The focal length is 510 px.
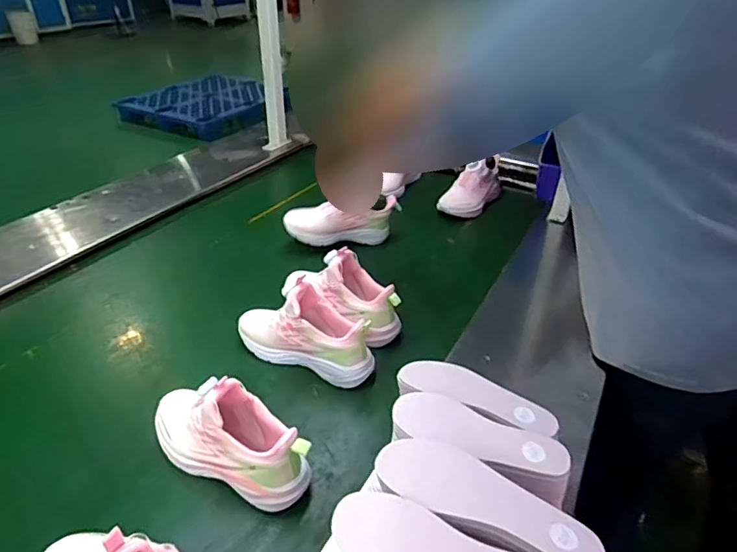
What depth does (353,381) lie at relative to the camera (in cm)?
80.1

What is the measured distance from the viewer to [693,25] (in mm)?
703

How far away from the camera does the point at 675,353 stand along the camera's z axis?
0.72 metres

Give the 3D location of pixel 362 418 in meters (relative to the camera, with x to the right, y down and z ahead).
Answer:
(-0.008, 0.213, 0.755)

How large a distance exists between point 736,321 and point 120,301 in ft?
3.34

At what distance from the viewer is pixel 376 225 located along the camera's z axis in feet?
3.70

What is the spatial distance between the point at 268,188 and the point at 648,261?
1186mm

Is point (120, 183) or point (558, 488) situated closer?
point (558, 488)

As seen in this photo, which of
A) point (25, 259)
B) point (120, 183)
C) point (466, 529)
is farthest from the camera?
point (120, 183)

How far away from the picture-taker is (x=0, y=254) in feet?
3.38

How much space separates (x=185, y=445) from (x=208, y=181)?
2.935ft

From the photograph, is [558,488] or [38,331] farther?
[38,331]

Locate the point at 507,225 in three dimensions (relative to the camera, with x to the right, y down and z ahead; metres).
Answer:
(0.339, -0.124, 1.237)

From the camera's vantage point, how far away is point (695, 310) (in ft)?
2.27

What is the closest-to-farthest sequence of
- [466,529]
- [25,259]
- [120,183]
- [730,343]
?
[466,529] → [730,343] → [25,259] → [120,183]

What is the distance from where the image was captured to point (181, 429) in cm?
66.8

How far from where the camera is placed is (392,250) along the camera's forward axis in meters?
1.16

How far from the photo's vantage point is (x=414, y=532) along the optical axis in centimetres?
47.1

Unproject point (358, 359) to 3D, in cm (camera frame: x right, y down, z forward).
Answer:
(-1.6, 13.0, 78.8)

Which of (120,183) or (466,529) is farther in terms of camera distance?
(120,183)

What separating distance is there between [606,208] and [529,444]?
1.082 ft

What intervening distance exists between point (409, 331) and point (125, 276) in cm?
59.4

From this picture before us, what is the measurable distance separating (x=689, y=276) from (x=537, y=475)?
1.123 ft
